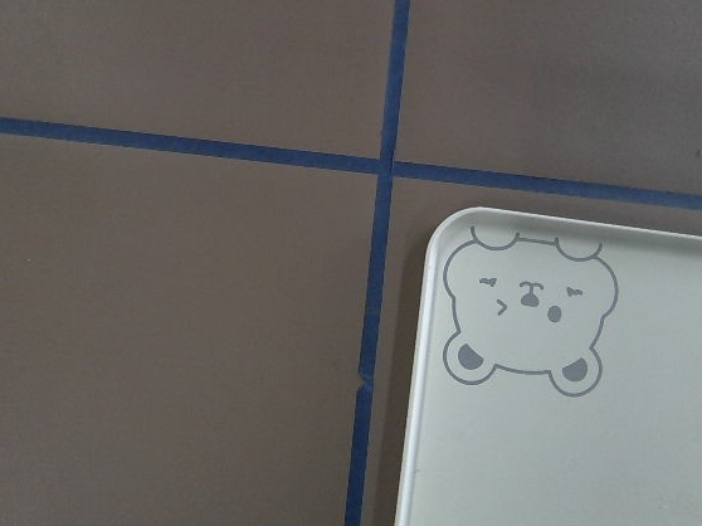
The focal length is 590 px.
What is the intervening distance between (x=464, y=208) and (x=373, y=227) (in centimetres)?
6.0

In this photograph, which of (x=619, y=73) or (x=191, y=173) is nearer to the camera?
(x=191, y=173)

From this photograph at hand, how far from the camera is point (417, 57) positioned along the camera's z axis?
0.38 meters

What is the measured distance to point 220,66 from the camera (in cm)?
36.6

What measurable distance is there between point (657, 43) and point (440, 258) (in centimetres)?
20.5

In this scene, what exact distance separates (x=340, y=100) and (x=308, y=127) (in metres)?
0.03

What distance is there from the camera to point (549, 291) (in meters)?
0.38

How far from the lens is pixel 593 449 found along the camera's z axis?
375mm

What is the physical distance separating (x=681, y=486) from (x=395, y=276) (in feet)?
0.74

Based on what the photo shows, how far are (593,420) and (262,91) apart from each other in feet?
0.97

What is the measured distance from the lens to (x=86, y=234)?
1.172 feet

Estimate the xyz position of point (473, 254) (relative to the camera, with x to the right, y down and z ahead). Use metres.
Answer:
(0.078, -0.005, 0.373)

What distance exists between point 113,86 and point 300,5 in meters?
0.13

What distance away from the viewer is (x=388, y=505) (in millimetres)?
366

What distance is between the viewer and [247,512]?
1.181 feet

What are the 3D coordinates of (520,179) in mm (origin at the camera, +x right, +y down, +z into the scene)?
(109, -54, 379)

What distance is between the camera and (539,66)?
38.3 cm

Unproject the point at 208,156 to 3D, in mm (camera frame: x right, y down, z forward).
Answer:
(-90, -67, 365)

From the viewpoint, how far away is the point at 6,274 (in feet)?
1.16
